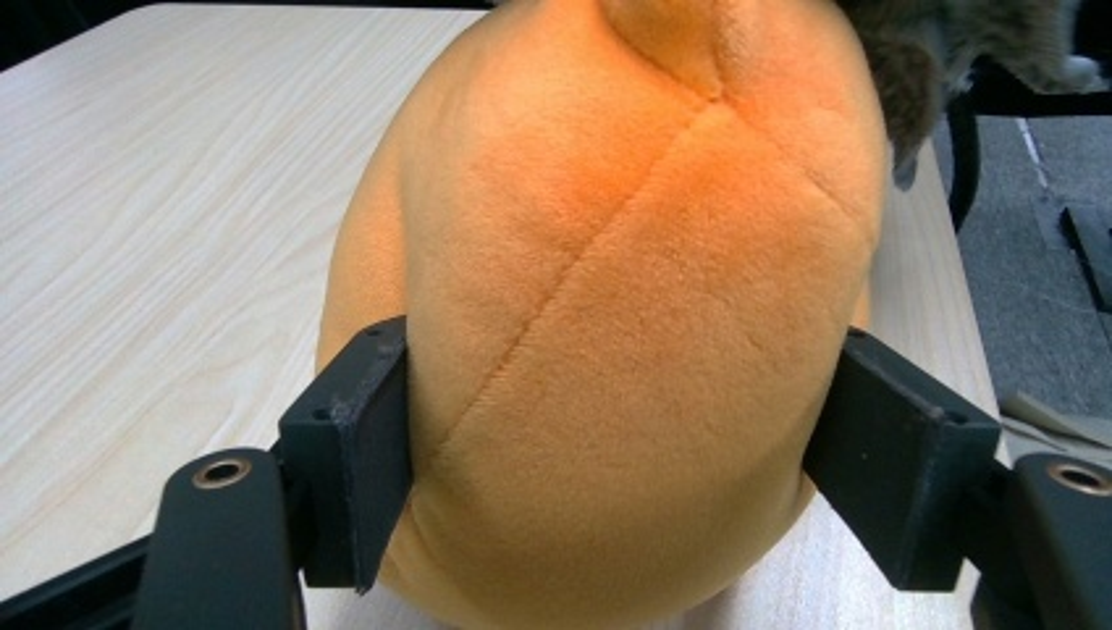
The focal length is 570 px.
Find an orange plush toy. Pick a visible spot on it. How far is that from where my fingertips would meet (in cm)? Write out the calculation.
Where the fingertips would meet: at (607, 348), depth ~ 11.2 cm
Orange plush toy: at (612, 224), depth ~ 6.6 cm
Ahead = object depth - fingertip depth = 6.6 - 11.2 = -4.6 cm
Right of the fingertips ~ -0.4 cm
Down from the fingertips ~ -1.7 cm
Total distance = sqrt(ahead**2 + right**2 + down**2) = sqrt((-4.6)**2 + (-0.4)**2 + (-1.7)**2) = 4.9 cm
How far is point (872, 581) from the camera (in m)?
0.133
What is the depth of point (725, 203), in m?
0.065
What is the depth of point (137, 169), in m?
0.293
